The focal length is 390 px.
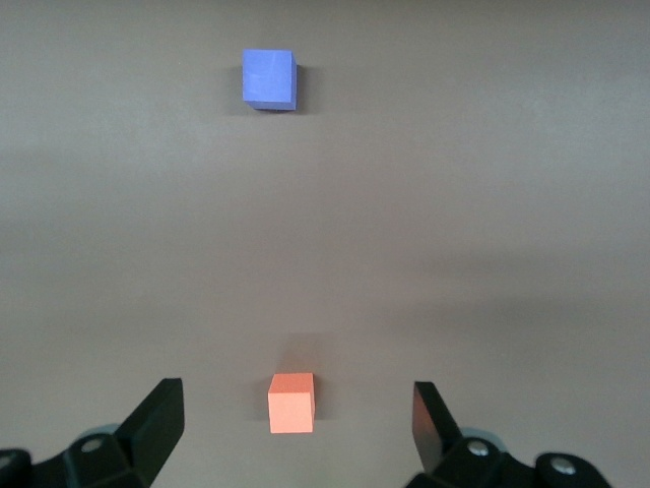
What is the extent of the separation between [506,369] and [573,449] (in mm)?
181

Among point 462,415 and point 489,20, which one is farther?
point 462,415

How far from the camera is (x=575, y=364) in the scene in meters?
0.60

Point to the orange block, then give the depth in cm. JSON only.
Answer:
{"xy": [291, 402], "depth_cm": 55.2}

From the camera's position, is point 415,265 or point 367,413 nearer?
point 415,265

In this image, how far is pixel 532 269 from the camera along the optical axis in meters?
0.57

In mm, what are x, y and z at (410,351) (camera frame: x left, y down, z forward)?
(-127, 161, 598)

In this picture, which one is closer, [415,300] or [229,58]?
[229,58]

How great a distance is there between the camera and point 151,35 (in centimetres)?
52.6

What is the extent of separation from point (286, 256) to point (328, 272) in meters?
0.07

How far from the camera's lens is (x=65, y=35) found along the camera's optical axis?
52.8 cm

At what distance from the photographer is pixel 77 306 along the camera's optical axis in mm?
593

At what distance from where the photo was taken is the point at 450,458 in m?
0.10

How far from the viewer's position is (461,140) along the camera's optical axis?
544 millimetres

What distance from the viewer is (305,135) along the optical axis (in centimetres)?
54.6

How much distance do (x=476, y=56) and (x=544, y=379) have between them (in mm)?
488

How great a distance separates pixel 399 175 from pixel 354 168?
0.209 feet

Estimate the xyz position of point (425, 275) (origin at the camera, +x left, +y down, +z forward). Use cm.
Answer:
(-14.3, 4.3, 57.7)
